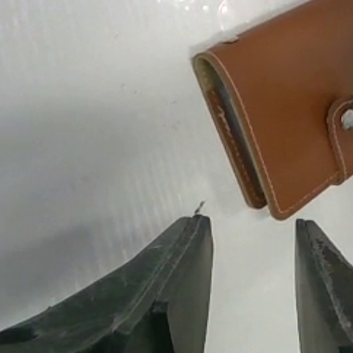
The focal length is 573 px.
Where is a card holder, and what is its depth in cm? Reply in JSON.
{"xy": [290, 92], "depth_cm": 24.2}
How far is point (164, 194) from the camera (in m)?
0.226
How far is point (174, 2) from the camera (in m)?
0.224
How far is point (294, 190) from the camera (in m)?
0.245
